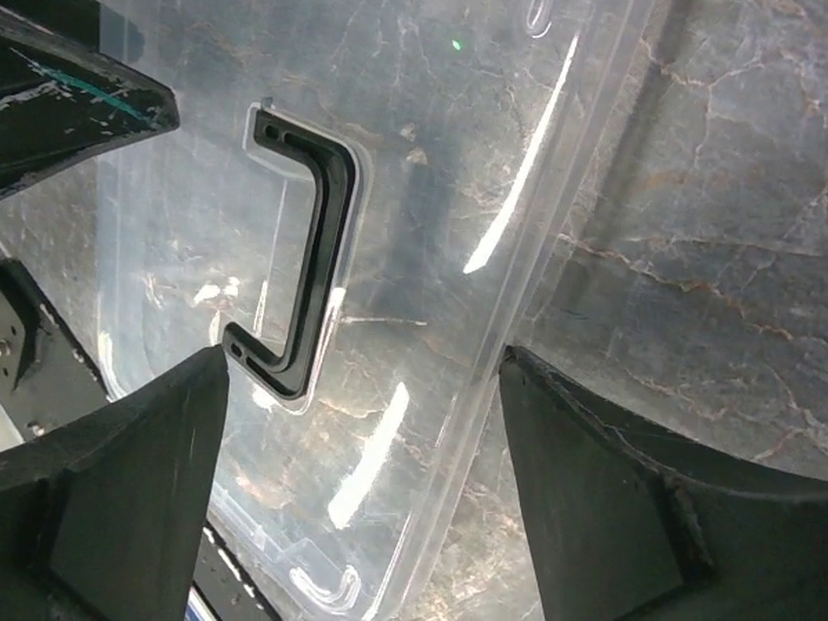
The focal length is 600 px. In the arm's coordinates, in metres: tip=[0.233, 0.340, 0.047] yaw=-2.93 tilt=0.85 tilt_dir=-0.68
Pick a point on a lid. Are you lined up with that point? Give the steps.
Lid: pixel (441, 61)
Going straight down, the gripper lands at: (435, 320)
Offset right in the picture ~ 0.002 m
Offset up in the picture ~ 0.072 m
Picture right, in the arm's axes = (cos(yaw), sin(yaw)) = (cos(-2.93), sin(-2.93)) = (-0.978, -0.210)
Picture up, in the arm's axes = (-sin(yaw), cos(yaw)) = (0.210, -0.978)
Move = offset right * picture right + offset up * picture up = 0.002 * (-0.978, -0.210) + 0.072 * (0.210, -0.978) = (0.013, -0.071) m
Goal = tip + move = (0.233, 0.340) + (0.013, -0.071) = (0.246, 0.269) m
Distance to move = sqrt(0.013**2 + (-0.071)**2) = 0.072 m
Lined up (within 0.02 m)? 0.072 >= 0.02, so no
